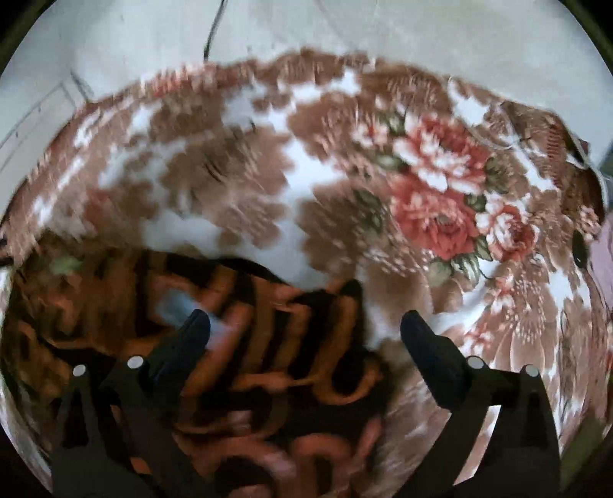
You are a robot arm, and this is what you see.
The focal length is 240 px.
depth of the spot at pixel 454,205 11.0 in.
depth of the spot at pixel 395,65 14.6 in.
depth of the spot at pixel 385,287 8.9 in.
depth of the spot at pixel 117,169 12.8 in.
